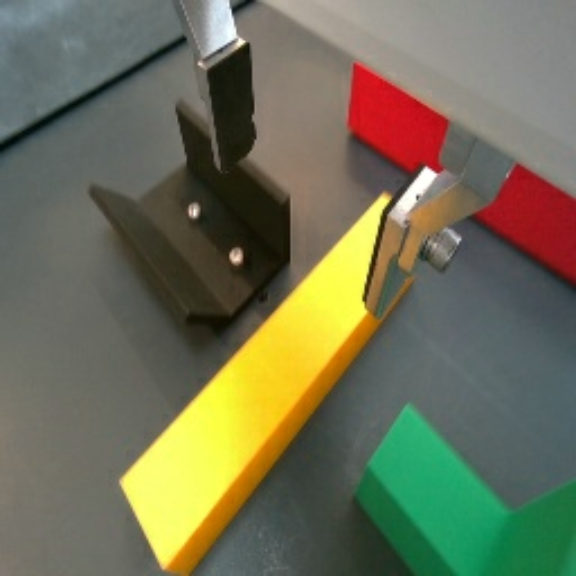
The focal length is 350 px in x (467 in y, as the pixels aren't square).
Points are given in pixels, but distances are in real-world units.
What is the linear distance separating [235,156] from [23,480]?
0.18 m

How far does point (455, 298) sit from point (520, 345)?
4.4 centimetres

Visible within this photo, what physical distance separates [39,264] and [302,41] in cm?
32.0

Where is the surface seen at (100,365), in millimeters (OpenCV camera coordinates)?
(-118, 38, 227)

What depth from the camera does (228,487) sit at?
0.16 meters

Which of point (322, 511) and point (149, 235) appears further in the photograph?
point (149, 235)

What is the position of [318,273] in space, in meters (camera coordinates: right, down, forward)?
(0.022, -0.006, 0.209)

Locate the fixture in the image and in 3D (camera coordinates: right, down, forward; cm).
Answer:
(203,237), at (-5.9, -2.8, 26.4)

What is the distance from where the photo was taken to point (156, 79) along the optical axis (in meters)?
0.38

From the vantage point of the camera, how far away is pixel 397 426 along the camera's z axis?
0.16m

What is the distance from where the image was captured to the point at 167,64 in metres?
0.39

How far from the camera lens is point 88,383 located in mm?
221

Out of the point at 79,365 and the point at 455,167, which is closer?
the point at 455,167

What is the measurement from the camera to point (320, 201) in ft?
0.94

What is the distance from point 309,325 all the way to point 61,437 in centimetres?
15.5

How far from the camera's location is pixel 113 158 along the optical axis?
0.32 metres

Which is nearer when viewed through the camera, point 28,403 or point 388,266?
point 388,266

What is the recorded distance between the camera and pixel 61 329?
0.24 meters
